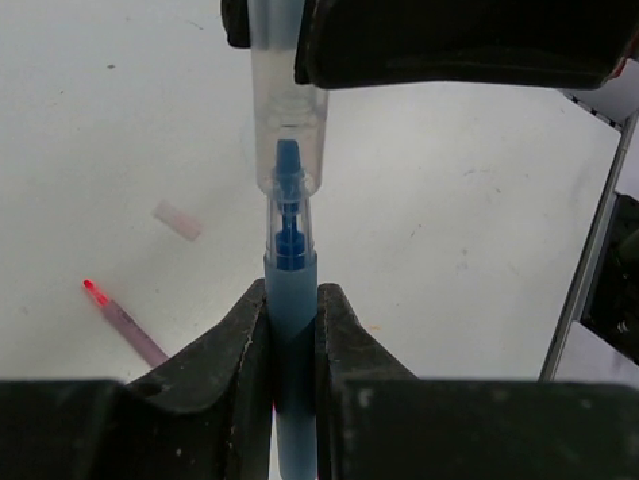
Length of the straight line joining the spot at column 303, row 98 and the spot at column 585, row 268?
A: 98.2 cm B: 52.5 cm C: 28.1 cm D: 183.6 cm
B: 52.5 cm
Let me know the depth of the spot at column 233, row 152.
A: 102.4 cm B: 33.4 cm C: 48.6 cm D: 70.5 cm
C: 48.6 cm
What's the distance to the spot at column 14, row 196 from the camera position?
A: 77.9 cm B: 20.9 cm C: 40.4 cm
C: 40.4 cm
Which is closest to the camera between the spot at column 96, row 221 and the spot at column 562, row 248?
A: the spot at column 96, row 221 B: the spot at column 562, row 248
A: the spot at column 96, row 221
